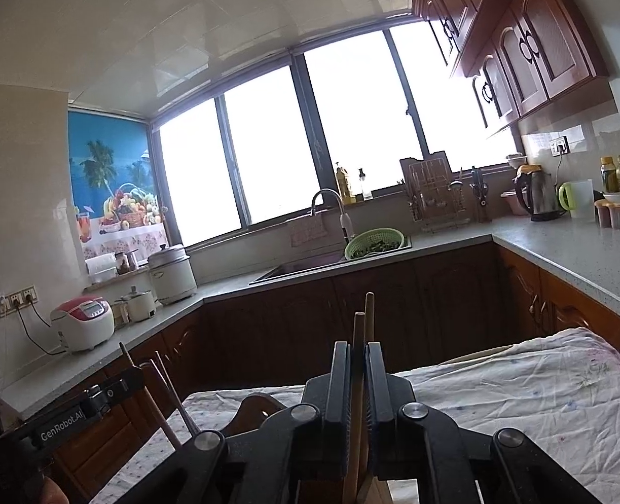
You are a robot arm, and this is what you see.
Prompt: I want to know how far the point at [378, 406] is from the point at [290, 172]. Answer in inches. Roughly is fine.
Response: 85 inches

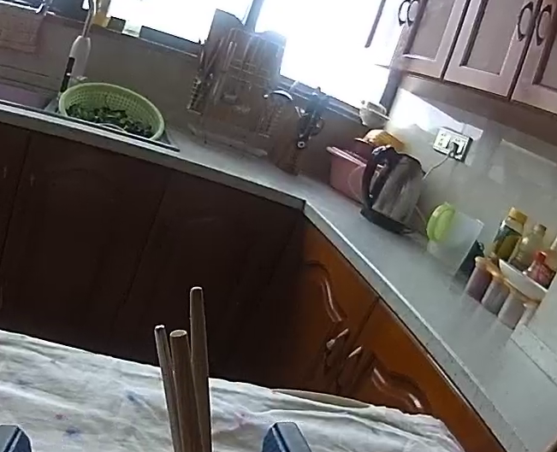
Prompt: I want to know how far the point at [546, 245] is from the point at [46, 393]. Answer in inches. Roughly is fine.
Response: 50 inches

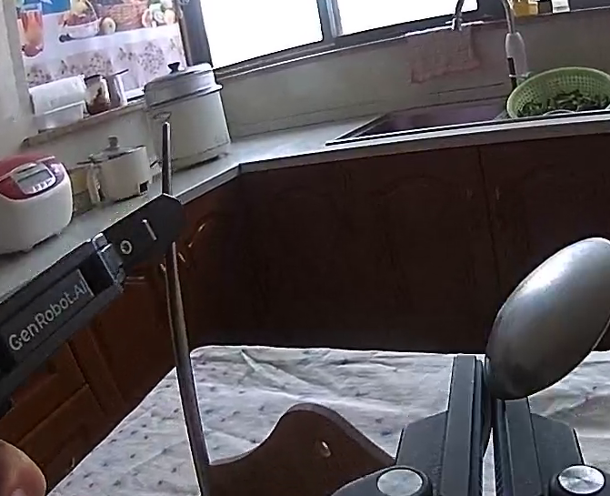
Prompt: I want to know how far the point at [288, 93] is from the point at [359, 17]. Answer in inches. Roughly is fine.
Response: 16 inches

